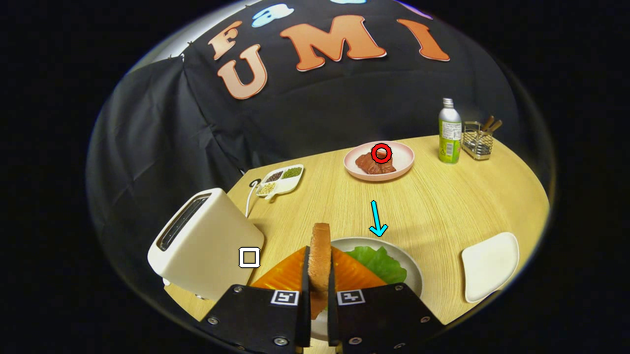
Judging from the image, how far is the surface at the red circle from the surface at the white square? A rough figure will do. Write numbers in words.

four hundred forty-two millimetres

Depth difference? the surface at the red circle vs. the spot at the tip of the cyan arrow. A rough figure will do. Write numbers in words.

one hundred seventy-four millimetres

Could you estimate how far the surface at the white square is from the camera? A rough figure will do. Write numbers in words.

two hundred thirty-nine millimetres

